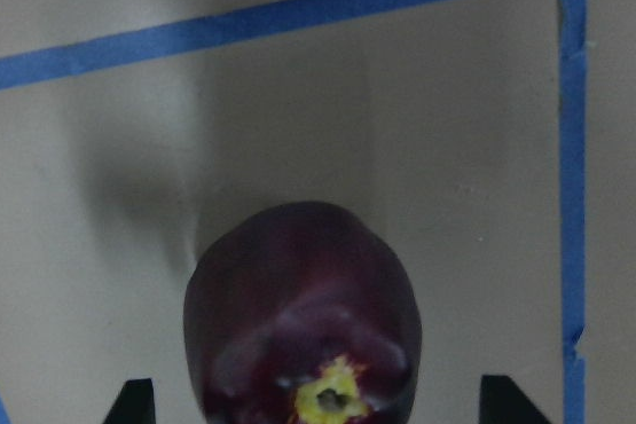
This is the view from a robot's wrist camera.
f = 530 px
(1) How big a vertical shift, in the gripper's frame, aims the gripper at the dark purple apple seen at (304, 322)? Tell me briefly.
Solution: Estimate: 30mm up.
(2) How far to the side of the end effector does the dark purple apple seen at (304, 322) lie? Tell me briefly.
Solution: Approximately 4mm to the left.
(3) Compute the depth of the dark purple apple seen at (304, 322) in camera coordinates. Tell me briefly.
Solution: Depth: 130mm.
